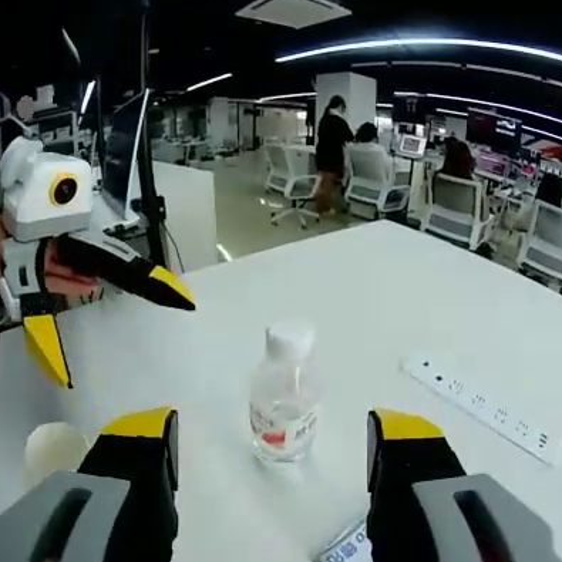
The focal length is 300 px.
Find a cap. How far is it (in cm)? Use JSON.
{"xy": [289, 340], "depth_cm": 19.0}
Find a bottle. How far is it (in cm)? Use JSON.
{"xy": [286, 380], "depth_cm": 20.1}
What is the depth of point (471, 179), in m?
1.713
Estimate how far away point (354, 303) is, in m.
0.541
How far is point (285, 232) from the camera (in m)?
3.053
